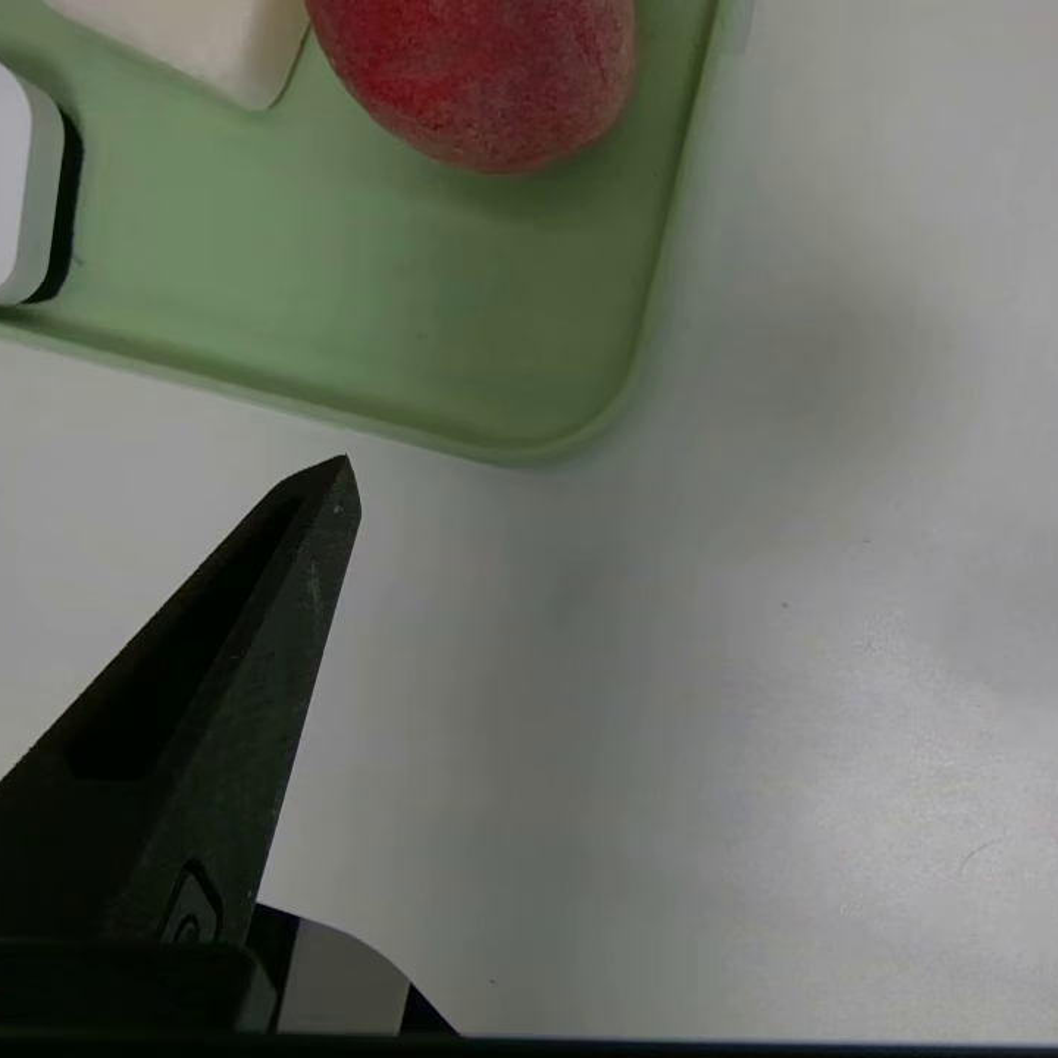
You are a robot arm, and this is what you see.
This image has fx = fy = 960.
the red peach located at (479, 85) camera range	0.183 meters
